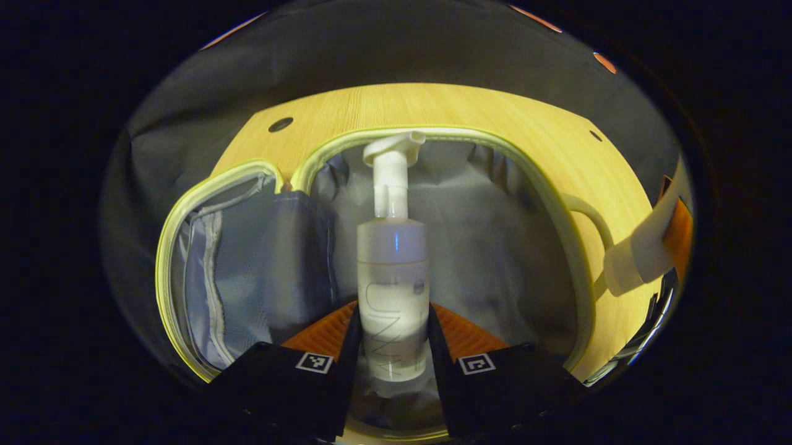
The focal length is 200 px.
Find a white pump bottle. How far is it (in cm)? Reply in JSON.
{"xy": [391, 237], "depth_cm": 10.8}
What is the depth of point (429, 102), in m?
0.336
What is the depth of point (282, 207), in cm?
14.7
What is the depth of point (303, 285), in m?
0.127
